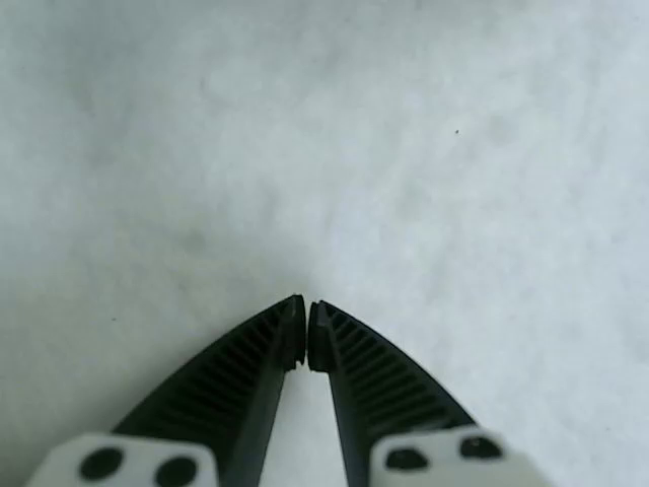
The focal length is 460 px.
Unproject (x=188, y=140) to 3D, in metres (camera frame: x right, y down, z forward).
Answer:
(-0.043, -0.031, 0.137)

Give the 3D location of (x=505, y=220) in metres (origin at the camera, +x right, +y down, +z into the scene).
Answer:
(0.053, -0.007, 0.141)

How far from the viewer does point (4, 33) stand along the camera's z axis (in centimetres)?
13.5

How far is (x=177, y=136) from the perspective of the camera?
0.136 m

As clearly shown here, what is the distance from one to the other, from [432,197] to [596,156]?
0.180 ft

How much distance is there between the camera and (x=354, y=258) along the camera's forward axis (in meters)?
0.138

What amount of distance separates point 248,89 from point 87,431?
10.8 cm

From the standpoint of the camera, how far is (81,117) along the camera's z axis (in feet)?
0.442

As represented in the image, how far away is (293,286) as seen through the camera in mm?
136

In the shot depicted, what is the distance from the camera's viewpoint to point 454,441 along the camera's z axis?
76mm

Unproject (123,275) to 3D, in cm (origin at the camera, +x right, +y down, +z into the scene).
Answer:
(-6.0, 0.9, 13.2)

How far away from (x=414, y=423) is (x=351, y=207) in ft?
0.232

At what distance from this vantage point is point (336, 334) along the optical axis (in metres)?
0.112

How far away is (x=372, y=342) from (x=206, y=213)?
0.063 meters

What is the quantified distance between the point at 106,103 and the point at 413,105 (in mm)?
92

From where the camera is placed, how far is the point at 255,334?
0.112 metres

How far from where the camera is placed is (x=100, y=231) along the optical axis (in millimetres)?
133

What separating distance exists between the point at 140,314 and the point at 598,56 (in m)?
0.163
